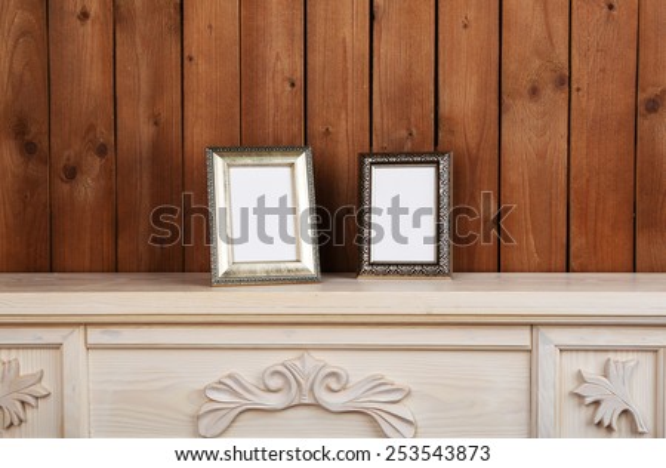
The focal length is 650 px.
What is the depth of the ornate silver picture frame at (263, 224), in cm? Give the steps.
Endpoints: (263, 147), (263, 283)
Physical size: about 24.3 cm
Size in pixels = 283 - 147 = 136 px
Distance from the camera = focal length * physical size / size in pixels = 650 * 24.3 / 136 = 116.1 cm
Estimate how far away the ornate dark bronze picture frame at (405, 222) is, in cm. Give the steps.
Endpoints: (405, 153), (405, 277)
Physical size: about 22.8 cm
Size in pixels = 277 - 153 = 124 px
Distance from the camera = focal length * physical size / size in pixels = 650 * 22.8 / 124 = 119.5 cm
